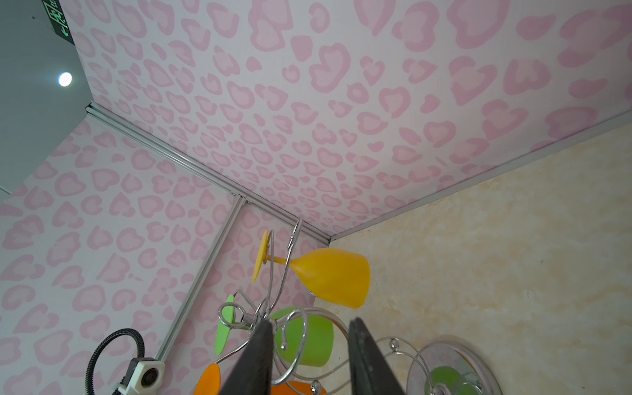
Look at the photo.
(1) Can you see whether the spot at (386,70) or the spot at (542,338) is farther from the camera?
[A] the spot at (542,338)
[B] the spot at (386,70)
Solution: B
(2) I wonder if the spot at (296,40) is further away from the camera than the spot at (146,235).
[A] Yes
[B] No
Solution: B
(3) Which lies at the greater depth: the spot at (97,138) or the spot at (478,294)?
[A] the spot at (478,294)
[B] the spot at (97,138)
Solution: B
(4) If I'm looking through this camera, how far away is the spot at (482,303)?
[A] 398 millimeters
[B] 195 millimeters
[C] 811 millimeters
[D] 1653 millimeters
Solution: A
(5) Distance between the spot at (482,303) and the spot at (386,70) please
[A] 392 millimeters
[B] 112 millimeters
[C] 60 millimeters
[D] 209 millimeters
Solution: A
